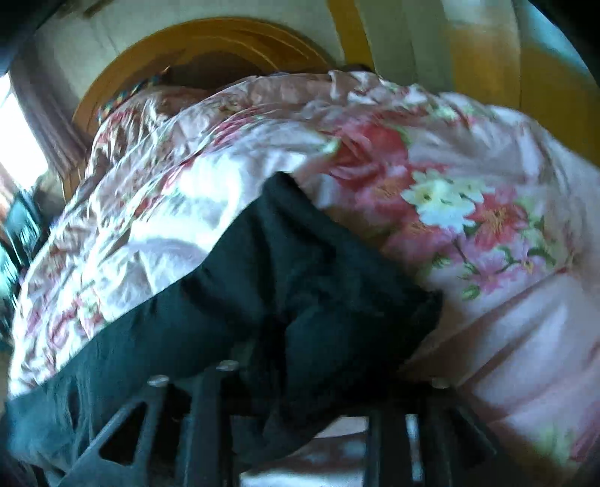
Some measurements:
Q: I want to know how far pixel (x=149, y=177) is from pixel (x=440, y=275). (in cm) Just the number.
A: 47.8
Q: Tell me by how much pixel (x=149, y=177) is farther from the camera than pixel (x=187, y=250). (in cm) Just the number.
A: 17.3
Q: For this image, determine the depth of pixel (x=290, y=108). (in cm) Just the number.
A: 35.6
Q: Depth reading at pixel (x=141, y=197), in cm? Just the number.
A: 30.3
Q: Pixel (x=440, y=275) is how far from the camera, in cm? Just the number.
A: 9.1
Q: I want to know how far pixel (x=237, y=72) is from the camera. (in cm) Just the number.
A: 104.1
